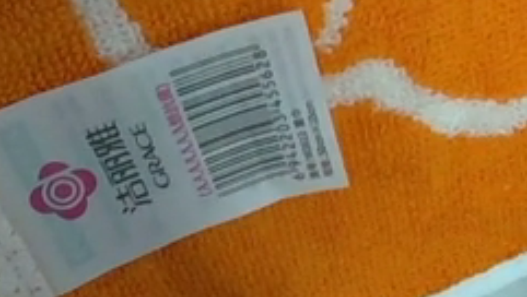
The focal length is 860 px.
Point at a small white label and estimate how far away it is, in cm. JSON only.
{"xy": [125, 160], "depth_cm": 12.2}
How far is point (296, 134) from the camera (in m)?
0.13
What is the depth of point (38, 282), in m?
0.13
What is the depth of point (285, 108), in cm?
12.6
